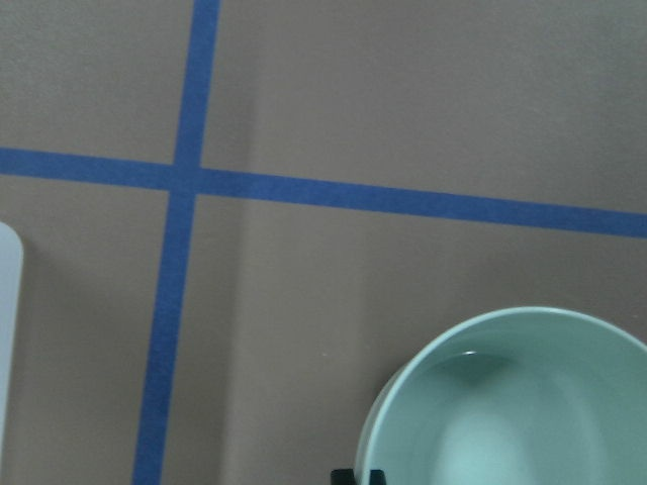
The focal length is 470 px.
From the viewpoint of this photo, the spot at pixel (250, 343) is 17 centimetres away.
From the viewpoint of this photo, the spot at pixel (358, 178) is 18 centimetres away.
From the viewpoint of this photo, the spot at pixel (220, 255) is 18 centimetres away.
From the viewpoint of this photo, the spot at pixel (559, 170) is 19 centimetres away.
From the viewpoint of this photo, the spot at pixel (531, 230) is 19 centimetres away.
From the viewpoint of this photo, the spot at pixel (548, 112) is 19 centimetres away.
